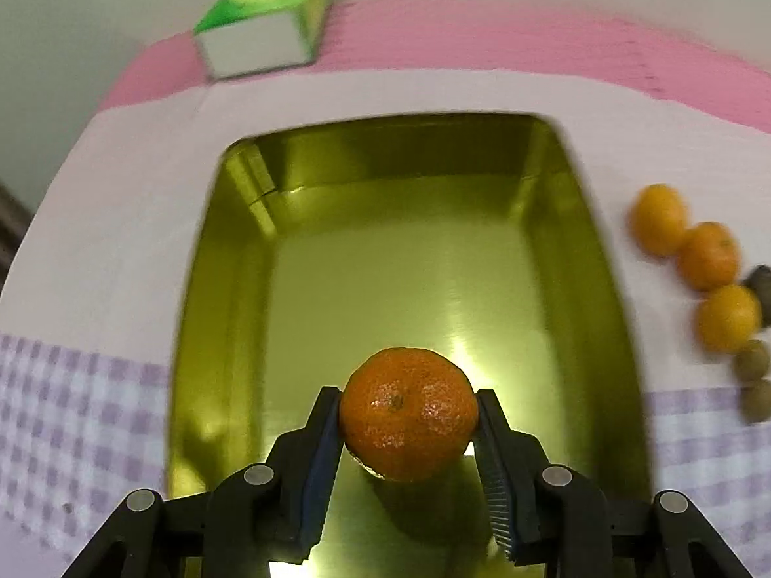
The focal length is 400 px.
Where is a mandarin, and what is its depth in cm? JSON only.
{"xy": [407, 411], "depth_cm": 9.7}
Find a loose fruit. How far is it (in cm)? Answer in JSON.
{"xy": [725, 317], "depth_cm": 15.2}
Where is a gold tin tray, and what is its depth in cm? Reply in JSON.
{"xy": [206, 374], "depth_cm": 14.7}
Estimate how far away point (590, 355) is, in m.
0.173
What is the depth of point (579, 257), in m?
0.185
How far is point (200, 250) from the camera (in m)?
0.150
